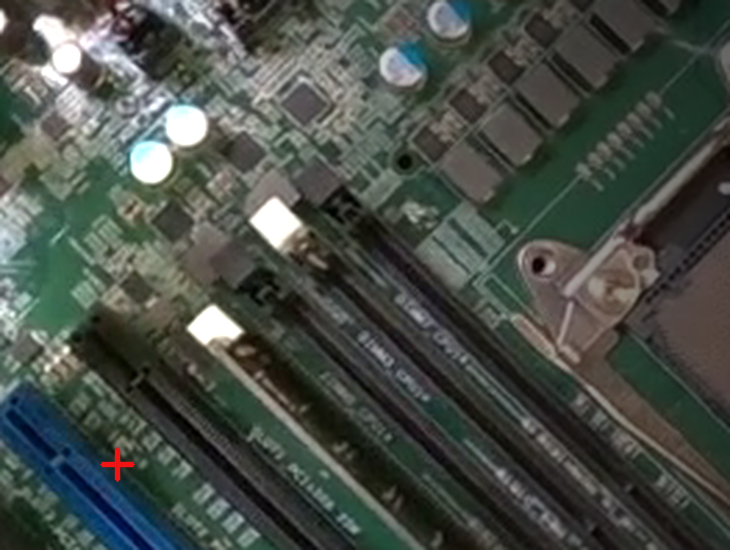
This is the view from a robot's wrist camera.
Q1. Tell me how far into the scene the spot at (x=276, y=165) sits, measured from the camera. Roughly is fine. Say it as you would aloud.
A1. eight inches

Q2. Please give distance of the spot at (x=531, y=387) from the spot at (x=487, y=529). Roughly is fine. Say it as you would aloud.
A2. one inch

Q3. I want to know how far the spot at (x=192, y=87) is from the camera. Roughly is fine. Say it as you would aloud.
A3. eight inches

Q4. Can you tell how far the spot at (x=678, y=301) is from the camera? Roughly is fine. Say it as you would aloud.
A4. eight inches

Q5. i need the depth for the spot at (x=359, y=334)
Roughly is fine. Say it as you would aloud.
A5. eight inches

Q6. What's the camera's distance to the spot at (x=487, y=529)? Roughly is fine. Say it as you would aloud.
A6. eight inches

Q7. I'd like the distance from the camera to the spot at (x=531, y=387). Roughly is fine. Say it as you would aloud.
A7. eight inches

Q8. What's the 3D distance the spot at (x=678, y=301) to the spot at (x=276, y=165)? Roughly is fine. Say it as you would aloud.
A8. three inches

